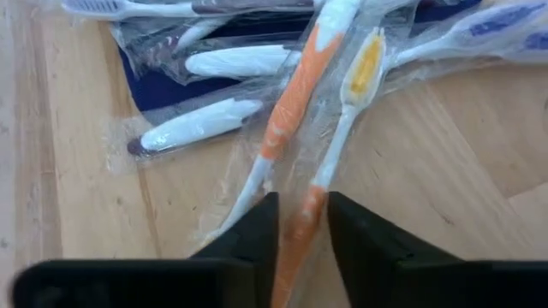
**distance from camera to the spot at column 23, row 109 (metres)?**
0.159 m

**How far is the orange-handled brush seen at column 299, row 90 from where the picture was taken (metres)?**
0.113 m

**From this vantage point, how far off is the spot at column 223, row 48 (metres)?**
0.140 m

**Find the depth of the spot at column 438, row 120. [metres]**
0.118 m

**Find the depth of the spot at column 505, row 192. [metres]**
0.106 m

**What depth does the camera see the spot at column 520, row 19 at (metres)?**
0.104 m

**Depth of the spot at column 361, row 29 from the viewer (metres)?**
0.120 m

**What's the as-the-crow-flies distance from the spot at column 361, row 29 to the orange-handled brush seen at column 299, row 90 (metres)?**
0.041 m

